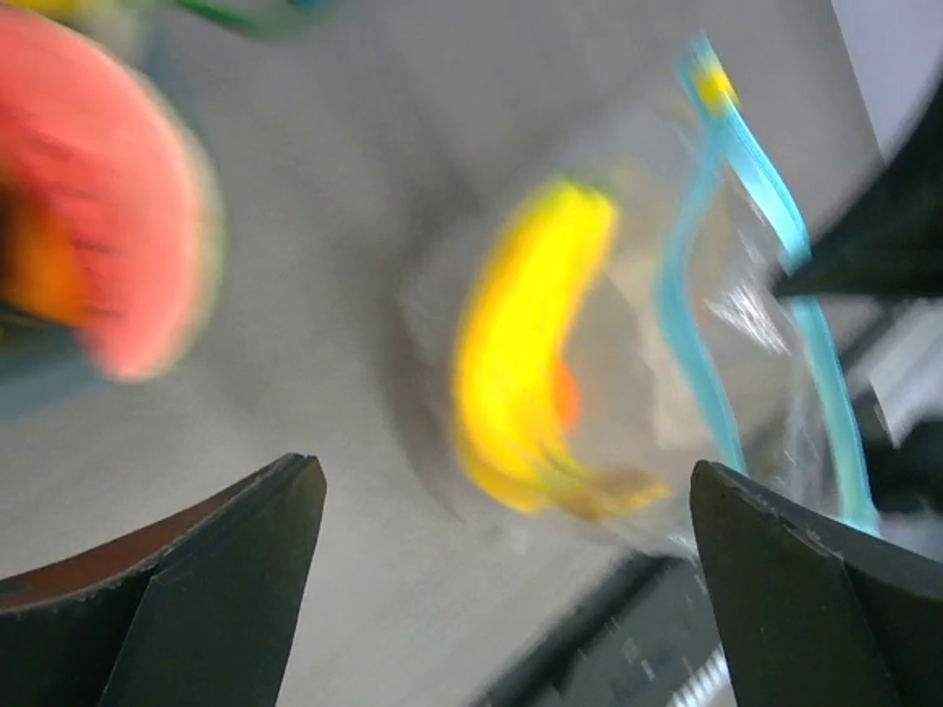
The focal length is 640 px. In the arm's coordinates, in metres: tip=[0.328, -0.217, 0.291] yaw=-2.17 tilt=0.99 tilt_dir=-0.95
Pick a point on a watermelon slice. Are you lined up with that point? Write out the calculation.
Watermelon slice: pixel (91, 138)
Where the gripper would land if lowered straight down: (302, 430)
Offset right in the image ~ -0.099 m
Offset up in the image ~ 0.116 m
Image right, in the arm's axes = (cos(yaw), sin(yaw)) = (cos(-2.17), sin(-2.17)) = (-0.564, -0.826)
Image up, in the arm's axes = (-sin(yaw), cos(yaw)) = (0.826, -0.564)
Move = offset right * image right + offset up * image up = -0.099 * (-0.564, -0.826) + 0.116 * (0.826, -0.564) = (0.152, 0.016) m
Target = tip + move = (0.328, -0.217) + (0.152, 0.016) = (0.480, -0.201) m
Distance to move = sqrt(0.152**2 + 0.016**2) = 0.153 m
Lined up (within 0.02 m)? 0.153 >= 0.02, so no
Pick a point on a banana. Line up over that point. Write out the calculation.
Banana: pixel (544, 266)
Where the gripper would land if lowered straight down: (302, 430)
Offset right in the image ~ 0.096 m
Offset up in the image ~ 0.086 m
Image right, in the arm's axes = (cos(yaw), sin(yaw)) = (cos(-2.17), sin(-2.17)) = (-0.564, -0.826)
Image up, in the arm's axes = (-sin(yaw), cos(yaw)) = (0.826, -0.564)
Move = offset right * image right + offset up * image up = 0.096 * (-0.564, -0.826) + 0.086 * (0.826, -0.564) = (0.017, -0.128) m
Target = tip + move = (0.328, -0.217) + (0.017, -0.128) = (0.345, -0.345) m
Distance to move = sqrt(0.017**2 + (-0.128)**2) = 0.129 m
Lined up already (within 0.02 m)? 0.129 >= 0.02, so no
